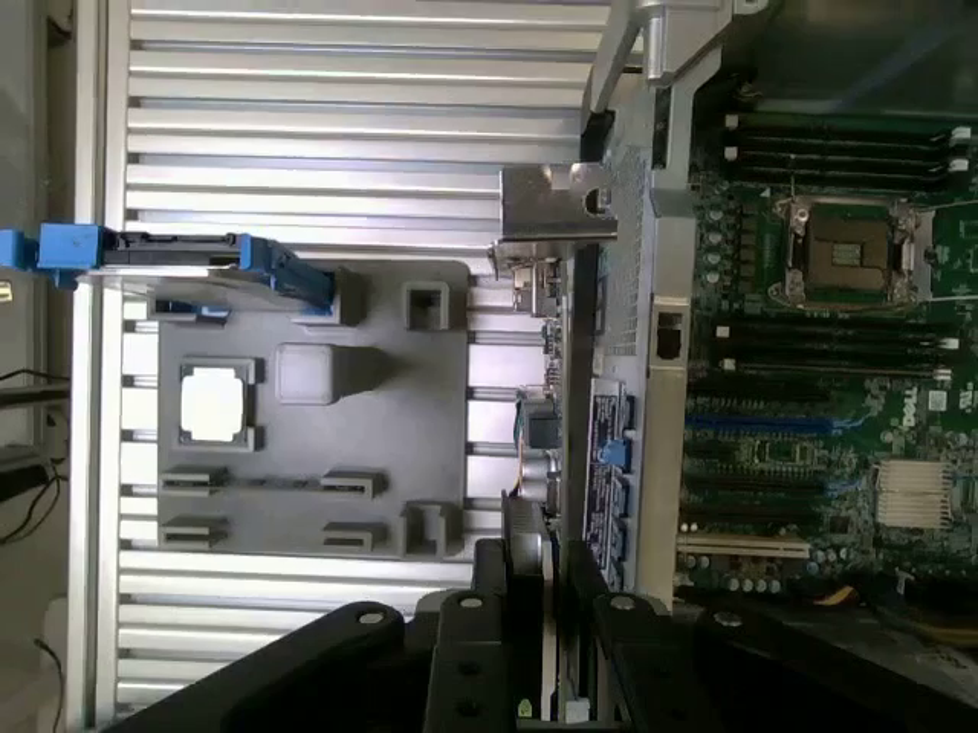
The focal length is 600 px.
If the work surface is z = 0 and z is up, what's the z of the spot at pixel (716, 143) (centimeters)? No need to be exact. 2 cm.
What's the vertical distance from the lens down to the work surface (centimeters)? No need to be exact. 42 cm.
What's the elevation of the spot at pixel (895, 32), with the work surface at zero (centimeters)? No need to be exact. 11 cm.
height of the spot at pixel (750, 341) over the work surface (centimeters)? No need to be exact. 2 cm.
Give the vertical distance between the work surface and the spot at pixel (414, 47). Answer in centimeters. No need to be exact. 0 cm.
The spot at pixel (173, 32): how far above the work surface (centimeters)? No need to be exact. 0 cm.
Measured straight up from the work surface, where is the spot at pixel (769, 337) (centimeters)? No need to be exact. 2 cm.
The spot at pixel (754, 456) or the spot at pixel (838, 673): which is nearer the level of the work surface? The spot at pixel (754, 456).
